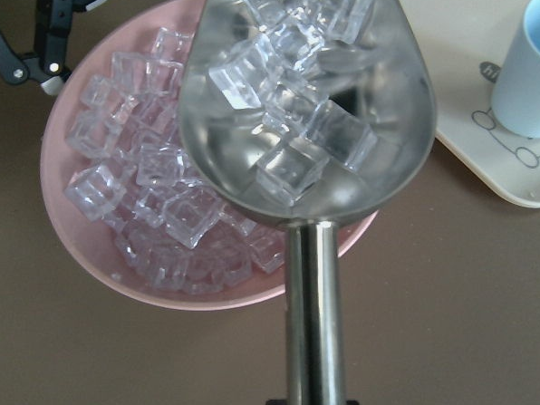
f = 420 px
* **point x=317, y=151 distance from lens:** 5.2 inches
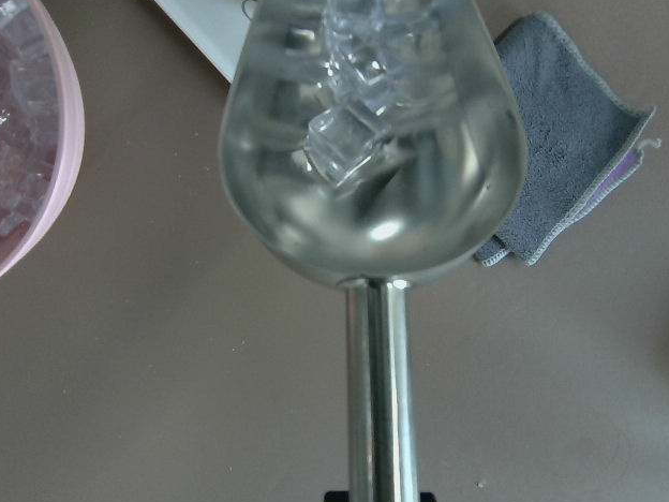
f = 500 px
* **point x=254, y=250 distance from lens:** 13.0 inches
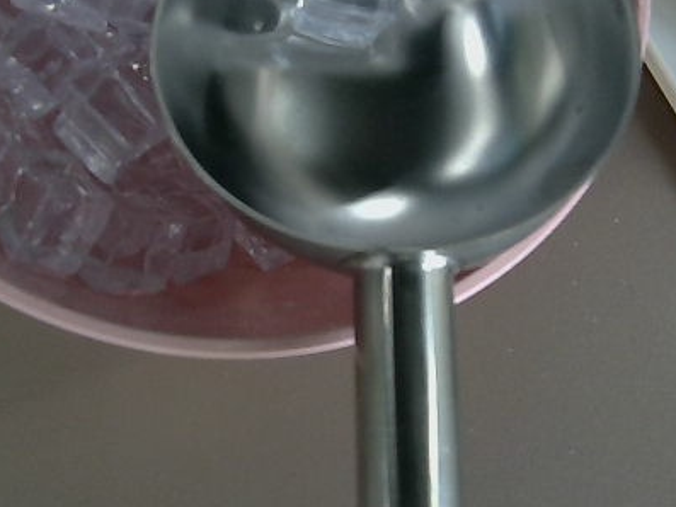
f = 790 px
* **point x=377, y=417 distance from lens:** 4.2 inches
